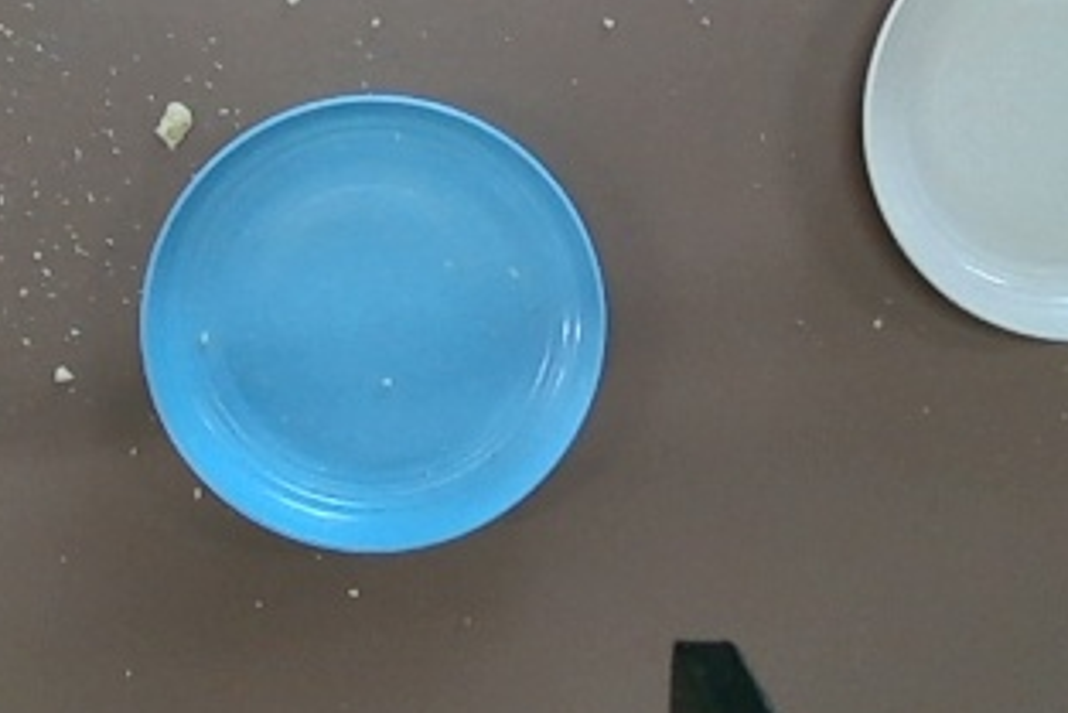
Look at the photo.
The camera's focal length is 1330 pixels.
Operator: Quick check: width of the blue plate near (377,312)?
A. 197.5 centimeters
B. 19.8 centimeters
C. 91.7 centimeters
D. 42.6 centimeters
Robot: B
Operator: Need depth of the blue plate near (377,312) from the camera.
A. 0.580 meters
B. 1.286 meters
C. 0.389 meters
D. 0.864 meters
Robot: A
